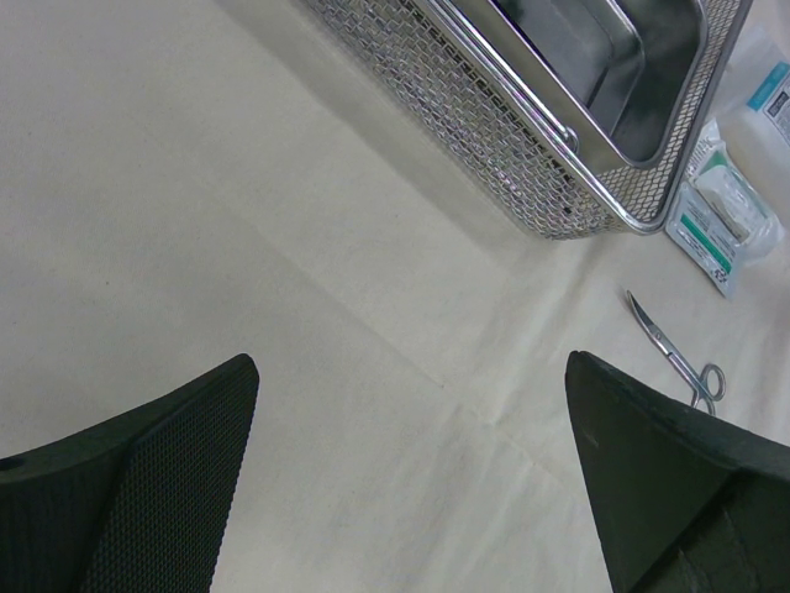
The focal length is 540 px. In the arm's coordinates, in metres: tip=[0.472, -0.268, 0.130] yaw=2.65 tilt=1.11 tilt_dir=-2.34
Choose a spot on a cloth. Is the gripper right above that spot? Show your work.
Cloth: pixel (172, 203)
Going straight down, the gripper lands at: (301, 374)
Error right in the picture ≈ -0.059 m
Error up in the picture ≈ 0.069 m
Picture right, in the arm's axes = (cos(yaw), sin(yaw)) = (cos(2.65), sin(2.65)) = (-0.882, 0.472)
Picture up, in the arm's axes = (-sin(yaw), cos(yaw)) = (-0.472, -0.882)
Move = error right × picture right + error up × picture up = -0.059 × (-0.882, 0.472) + 0.069 × (-0.472, -0.882) = (0.019, -0.089) m
Goal = tip + move = (0.472, -0.268) + (0.019, -0.089) = (0.491, -0.357) m
Distance to move = √(0.019² + (-0.089)²) = 0.091 m
Lined up (within 0.02 m)? 0.091 ≥ 0.02, so no
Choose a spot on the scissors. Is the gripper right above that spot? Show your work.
Scissors: pixel (698, 382)
Going straight down, the gripper lands at: (301, 374)
Error right in the picture ≈ 0.304 m
Error up in the picture ≈ -0.002 m
Picture right, in the arm's axes = (cos(yaw), sin(yaw)) = (cos(2.65), sin(2.65)) = (-0.882, 0.472)
Picture up, in the arm's axes = (-sin(yaw), cos(yaw)) = (-0.472, -0.882)
Move = error right × picture right + error up × picture up = 0.304 × (-0.882, 0.472) + (-0.002) × (-0.472, -0.882) = (-0.267, 0.145) m
Goal = tip + move = (0.472, -0.268) + (-0.267, 0.145) = (0.205, -0.123) m
Distance to move = √((-0.267)² + 0.145²) = 0.304 m
Lined up (within 0.02 m)? 0.304 ≥ 0.02, so no
